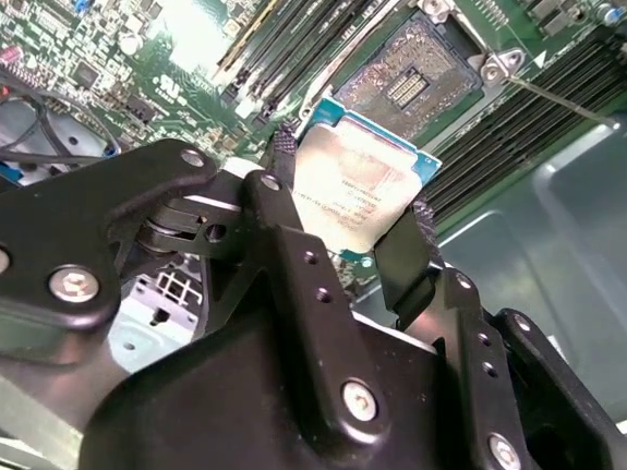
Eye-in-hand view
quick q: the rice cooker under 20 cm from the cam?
The camera can't see the rice cooker from here.
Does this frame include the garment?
No.
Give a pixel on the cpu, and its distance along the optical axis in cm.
column 366, row 175, 14.0 cm
